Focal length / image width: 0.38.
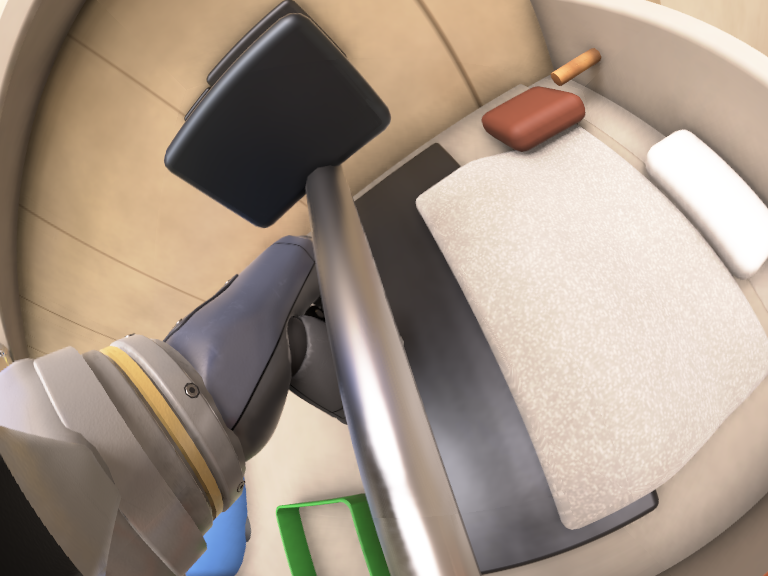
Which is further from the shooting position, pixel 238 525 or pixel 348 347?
pixel 238 525

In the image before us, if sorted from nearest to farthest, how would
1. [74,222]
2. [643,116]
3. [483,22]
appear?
1. [643,116]
2. [483,22]
3. [74,222]

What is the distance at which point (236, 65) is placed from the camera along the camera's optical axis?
7.8 cm

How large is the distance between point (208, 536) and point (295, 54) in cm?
44.1

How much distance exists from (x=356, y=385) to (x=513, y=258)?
151 mm

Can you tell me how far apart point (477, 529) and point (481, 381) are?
102 mm

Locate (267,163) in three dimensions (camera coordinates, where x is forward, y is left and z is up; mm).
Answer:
(113, 51, 54)

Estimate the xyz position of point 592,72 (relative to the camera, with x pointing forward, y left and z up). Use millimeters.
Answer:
(200, -227, 235)

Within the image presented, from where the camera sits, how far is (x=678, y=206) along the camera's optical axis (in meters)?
0.14

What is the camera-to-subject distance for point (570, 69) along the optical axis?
184mm

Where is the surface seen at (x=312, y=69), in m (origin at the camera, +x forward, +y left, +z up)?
(0.087, 0.027, 0.083)

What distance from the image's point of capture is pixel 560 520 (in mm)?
111

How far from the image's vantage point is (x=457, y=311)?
0.21m

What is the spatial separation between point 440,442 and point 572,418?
0.292ft

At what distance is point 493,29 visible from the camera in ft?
0.71

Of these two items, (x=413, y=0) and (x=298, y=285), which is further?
(x=413, y=0)

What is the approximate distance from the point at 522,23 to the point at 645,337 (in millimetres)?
341

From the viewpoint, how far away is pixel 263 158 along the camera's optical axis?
11.1 centimetres

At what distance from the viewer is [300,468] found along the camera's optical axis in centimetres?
24.5

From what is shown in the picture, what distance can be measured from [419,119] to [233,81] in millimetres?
265

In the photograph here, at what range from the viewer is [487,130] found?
10.52 inches

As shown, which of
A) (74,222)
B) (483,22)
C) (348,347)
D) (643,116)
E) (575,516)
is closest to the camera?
(348,347)

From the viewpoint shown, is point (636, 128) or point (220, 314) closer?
point (220, 314)
